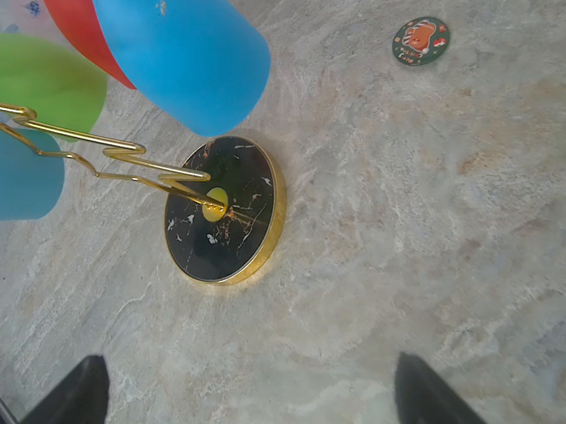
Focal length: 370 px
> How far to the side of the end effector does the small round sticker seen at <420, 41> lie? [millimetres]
164 mm right
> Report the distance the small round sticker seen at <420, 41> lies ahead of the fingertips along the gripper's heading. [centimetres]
~29.5 cm
